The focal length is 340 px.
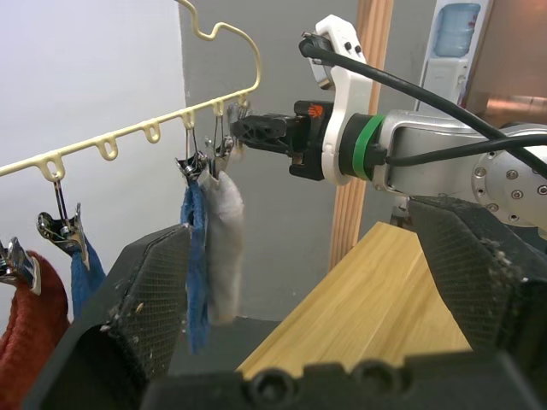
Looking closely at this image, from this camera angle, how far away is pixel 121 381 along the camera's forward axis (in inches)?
2.63

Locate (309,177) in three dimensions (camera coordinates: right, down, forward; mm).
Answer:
(26, -22, 264)

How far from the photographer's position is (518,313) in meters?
0.06

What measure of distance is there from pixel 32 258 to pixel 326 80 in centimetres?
22.5

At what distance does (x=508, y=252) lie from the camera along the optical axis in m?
0.07

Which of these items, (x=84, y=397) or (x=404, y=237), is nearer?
(x=84, y=397)

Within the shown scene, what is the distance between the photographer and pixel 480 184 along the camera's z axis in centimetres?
19.3

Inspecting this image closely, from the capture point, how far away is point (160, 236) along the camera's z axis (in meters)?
0.09

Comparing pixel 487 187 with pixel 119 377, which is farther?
pixel 487 187

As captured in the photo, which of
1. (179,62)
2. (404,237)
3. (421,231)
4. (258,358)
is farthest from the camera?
(179,62)

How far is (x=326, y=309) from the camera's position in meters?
0.43

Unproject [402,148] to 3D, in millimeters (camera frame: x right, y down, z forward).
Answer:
(79, -36, 213)

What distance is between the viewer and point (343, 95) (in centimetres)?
22.5

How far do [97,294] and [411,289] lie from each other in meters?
0.47

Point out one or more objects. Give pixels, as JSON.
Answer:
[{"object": "light grey sock", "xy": [224, 248]}]

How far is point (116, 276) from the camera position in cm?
7.2

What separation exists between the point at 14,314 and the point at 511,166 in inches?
11.52
